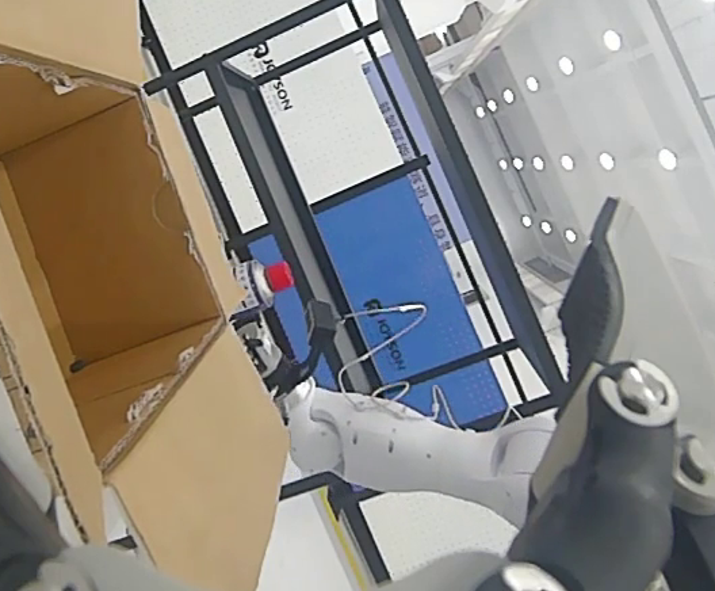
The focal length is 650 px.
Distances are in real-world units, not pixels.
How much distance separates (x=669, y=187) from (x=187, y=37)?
4545 mm

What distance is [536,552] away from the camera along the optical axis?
0.076 meters

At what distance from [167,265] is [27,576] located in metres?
0.547

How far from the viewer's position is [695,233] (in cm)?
590.0

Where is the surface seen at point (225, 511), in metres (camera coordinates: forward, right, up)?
(0.414, -0.081, -0.130)

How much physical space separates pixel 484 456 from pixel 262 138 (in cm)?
73.5

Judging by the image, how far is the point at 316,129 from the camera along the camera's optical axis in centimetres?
326.9

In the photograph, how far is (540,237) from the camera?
20.752 feet

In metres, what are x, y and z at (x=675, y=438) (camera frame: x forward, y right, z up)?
(0.086, 0.038, -0.017)

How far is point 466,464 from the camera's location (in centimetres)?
86.1

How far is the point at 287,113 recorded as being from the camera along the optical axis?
3.251 metres

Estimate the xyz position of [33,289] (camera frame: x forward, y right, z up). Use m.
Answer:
(0.575, -0.297, 0.003)

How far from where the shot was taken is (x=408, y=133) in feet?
10.842

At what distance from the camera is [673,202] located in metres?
5.952

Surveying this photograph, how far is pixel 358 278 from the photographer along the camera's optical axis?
3.405 m
